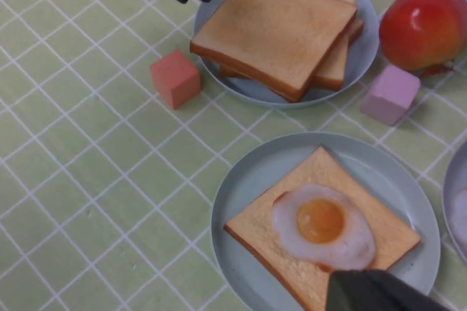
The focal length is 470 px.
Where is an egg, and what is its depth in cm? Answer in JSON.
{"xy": [320, 223], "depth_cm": 39.4}
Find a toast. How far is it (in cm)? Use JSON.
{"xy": [299, 274], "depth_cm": 38.5}
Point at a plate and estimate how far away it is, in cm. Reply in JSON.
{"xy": [267, 163], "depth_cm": 44.2}
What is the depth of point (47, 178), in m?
0.460
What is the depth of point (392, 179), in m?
0.420
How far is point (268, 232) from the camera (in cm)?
40.0
